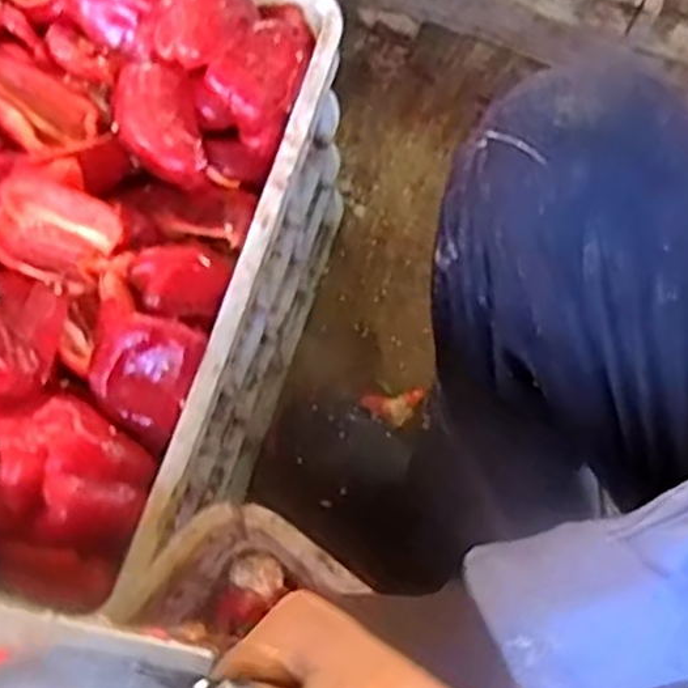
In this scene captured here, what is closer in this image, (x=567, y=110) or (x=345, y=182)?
(x=567, y=110)

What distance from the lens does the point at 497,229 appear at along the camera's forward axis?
0.429 m

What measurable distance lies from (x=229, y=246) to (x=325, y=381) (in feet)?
0.759

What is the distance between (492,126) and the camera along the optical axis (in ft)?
1.424

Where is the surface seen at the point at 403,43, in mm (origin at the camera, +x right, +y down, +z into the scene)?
(66, -322, 1027)

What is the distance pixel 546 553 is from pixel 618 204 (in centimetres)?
16.2

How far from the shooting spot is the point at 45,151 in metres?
0.631

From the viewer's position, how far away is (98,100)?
2.323ft

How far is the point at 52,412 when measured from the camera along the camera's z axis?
55.6cm

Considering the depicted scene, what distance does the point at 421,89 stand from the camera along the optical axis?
102.5 cm

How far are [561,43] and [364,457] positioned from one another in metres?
0.459

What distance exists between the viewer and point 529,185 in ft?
1.358

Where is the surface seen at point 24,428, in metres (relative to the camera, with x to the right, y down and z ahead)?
(-0.198, 0.054, 0.538)

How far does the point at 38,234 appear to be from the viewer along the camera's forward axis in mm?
617

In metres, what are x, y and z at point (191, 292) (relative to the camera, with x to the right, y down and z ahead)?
(-0.108, -0.033, 0.631)

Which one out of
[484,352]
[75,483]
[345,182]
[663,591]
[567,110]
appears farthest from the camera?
[345,182]

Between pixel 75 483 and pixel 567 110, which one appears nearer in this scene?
pixel 567 110

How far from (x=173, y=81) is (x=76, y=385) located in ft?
0.743

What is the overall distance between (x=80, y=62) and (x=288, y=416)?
1.131 feet

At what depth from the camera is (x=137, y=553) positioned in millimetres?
560

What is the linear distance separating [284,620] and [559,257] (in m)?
0.210

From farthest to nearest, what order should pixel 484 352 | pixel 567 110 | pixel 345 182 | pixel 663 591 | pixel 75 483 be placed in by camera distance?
pixel 345 182 → pixel 75 483 → pixel 484 352 → pixel 567 110 → pixel 663 591
